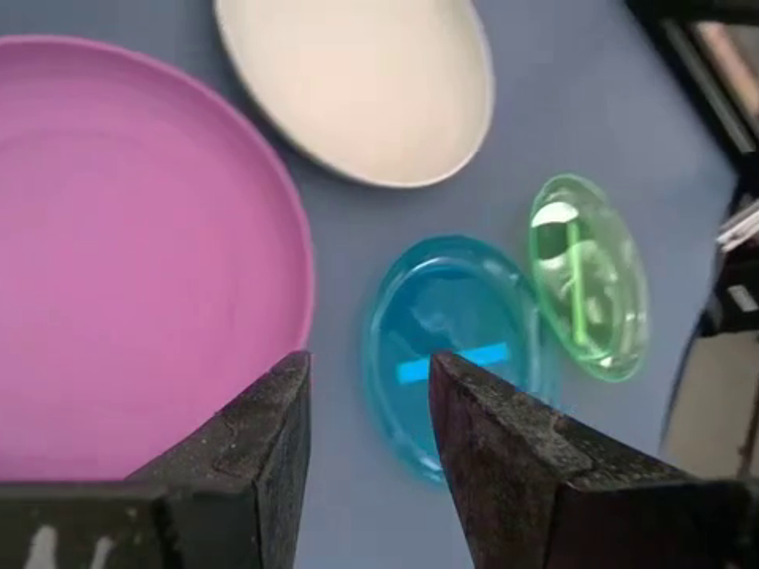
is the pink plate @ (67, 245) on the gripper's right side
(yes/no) no
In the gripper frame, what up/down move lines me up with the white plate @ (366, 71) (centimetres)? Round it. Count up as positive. 7
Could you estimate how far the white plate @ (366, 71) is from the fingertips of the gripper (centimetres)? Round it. 26
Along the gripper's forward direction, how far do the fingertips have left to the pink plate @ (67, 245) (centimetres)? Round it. 11
